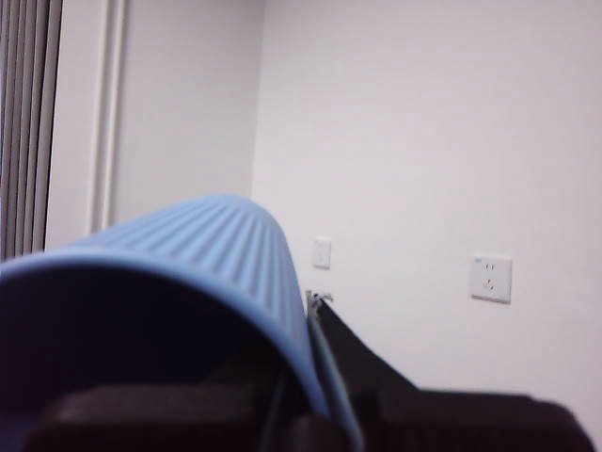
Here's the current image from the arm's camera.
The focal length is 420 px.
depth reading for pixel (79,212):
1.23m.
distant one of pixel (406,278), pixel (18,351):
Pixel (406,278).
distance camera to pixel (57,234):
1.32m.
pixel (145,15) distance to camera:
1.23m.
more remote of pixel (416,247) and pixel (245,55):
Pixel (245,55).
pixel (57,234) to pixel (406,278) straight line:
1.06m.
